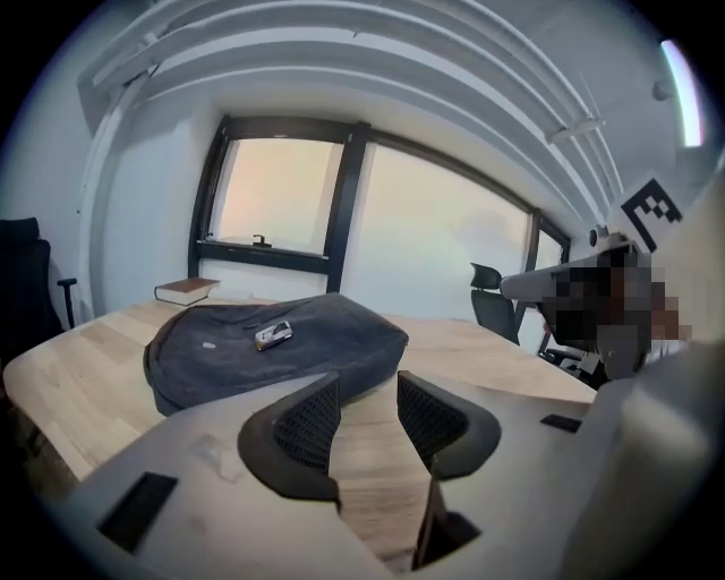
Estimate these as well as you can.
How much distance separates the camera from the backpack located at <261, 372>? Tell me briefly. 8.1 in.
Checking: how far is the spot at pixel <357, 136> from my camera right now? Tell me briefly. About 30.1 in from the camera.
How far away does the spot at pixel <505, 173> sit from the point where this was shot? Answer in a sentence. That's 32.9 in.
